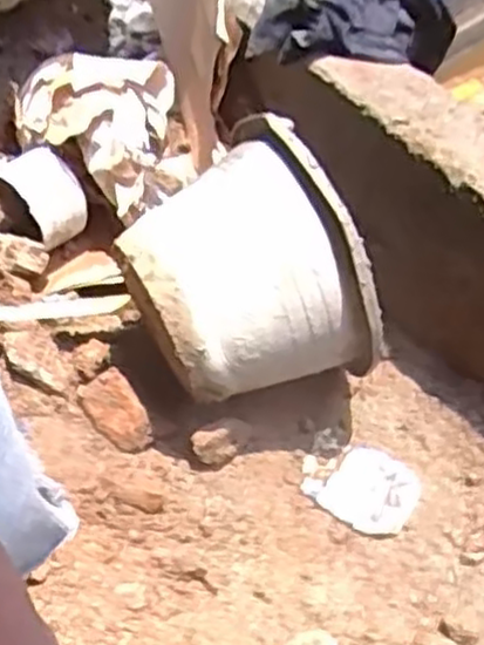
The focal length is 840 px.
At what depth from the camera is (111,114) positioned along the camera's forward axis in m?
0.787

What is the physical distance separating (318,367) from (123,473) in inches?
7.38

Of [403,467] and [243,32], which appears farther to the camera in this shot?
[243,32]

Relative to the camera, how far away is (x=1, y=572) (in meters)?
0.229

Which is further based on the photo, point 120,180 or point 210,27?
point 210,27

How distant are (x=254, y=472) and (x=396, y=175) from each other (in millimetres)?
275

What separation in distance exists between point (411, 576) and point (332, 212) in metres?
0.306

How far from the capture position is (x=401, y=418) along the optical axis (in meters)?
0.776

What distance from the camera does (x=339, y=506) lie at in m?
0.729

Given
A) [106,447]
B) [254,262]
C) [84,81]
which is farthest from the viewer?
[84,81]

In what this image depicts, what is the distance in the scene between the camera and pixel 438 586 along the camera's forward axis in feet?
2.256

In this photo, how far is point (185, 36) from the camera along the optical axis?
3.123 ft

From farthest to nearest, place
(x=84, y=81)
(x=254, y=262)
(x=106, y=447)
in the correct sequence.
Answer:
(x=84, y=81), (x=106, y=447), (x=254, y=262)

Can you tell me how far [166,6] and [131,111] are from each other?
10.11 inches

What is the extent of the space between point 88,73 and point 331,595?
1.715 ft

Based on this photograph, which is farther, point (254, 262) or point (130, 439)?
point (130, 439)

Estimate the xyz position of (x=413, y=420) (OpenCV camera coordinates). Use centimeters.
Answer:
(15.5, 9.1, 77.3)

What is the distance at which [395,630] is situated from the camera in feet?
2.152

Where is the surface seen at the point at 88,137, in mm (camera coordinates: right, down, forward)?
(-141, -165, 795)

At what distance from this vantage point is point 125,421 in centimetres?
72.5

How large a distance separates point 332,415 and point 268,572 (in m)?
0.160

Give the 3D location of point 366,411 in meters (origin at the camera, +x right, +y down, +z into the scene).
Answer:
(0.115, 0.084, 0.789)

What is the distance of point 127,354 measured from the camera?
32.19 inches
